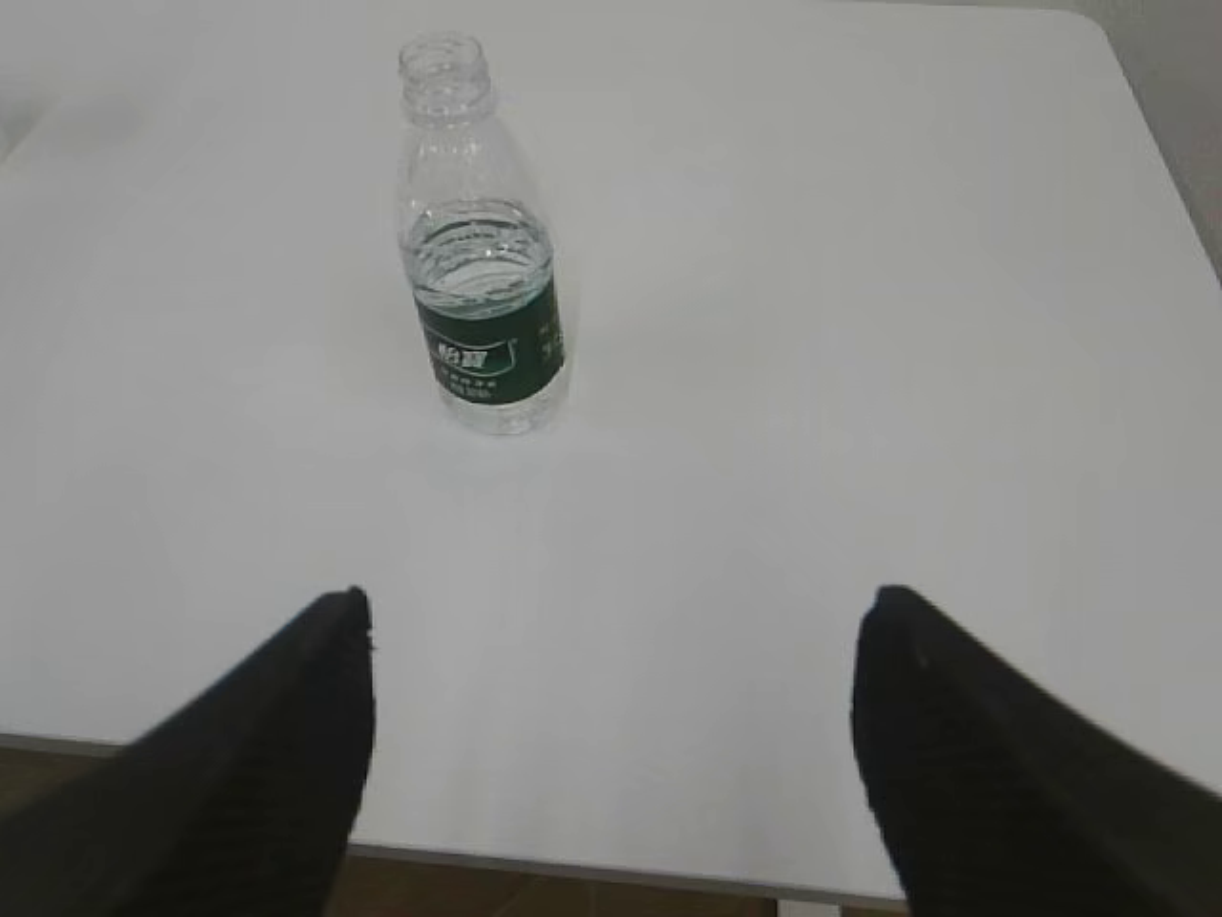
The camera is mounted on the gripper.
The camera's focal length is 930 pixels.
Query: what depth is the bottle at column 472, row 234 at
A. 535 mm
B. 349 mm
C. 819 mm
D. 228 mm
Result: B. 349 mm
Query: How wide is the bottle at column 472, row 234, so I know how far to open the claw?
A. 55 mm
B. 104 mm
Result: A. 55 mm
